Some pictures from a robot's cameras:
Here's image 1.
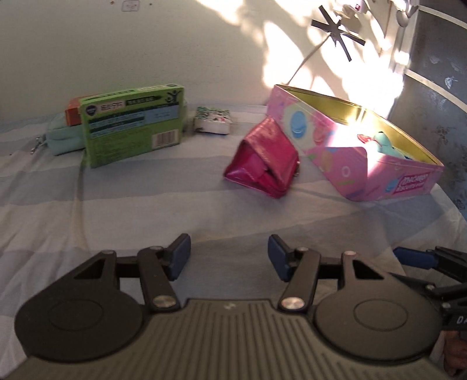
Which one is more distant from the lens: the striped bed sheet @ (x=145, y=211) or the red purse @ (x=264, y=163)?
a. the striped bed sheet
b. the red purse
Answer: b
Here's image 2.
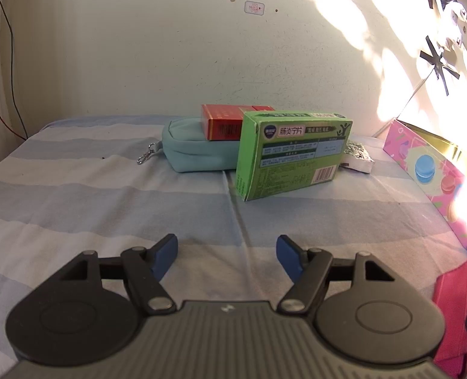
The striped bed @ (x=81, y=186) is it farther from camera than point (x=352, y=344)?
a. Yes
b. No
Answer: a
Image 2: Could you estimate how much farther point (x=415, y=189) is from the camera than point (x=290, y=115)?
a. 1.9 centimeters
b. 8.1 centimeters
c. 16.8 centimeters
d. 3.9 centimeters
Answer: b
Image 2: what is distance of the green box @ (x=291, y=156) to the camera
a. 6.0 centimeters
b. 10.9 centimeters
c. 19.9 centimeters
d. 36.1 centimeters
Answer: c
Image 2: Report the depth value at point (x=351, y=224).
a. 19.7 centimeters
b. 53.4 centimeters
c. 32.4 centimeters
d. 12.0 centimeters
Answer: a
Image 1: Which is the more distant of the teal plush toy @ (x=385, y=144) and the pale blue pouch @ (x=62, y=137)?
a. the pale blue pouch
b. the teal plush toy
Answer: b
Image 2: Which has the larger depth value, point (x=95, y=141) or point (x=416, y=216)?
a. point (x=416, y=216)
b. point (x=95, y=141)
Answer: b
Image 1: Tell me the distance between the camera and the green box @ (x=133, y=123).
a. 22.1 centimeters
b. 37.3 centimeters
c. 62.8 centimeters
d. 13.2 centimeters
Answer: a
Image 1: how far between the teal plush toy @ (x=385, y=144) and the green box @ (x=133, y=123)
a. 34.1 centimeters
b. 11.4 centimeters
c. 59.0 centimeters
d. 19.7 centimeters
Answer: a
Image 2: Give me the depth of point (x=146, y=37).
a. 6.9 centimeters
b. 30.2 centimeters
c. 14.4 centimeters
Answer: b
